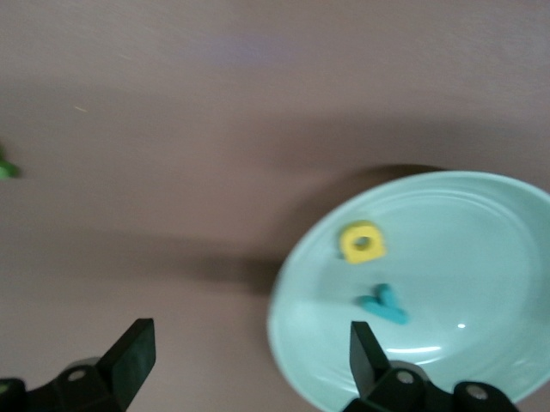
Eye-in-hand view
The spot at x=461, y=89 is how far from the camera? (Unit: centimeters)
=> 18.0 cm
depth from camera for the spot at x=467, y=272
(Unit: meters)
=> 0.218 m
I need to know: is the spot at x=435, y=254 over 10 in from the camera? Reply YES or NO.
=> NO
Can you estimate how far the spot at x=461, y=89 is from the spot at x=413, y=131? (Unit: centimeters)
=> 3.2 cm
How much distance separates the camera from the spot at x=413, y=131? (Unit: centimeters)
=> 18.9 cm
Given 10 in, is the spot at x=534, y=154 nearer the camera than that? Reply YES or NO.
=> YES
